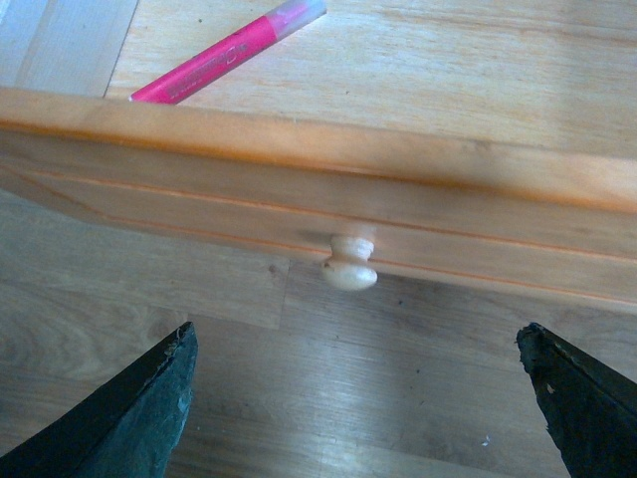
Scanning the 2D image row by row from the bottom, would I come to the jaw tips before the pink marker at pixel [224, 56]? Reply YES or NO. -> YES.
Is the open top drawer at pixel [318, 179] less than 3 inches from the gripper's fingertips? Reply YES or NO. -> YES.
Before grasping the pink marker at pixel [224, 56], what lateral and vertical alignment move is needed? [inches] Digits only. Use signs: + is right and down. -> [-2.5, -1.9]
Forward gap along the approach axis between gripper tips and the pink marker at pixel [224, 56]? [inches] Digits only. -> 7.1
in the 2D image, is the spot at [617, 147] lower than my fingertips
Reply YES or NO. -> NO.
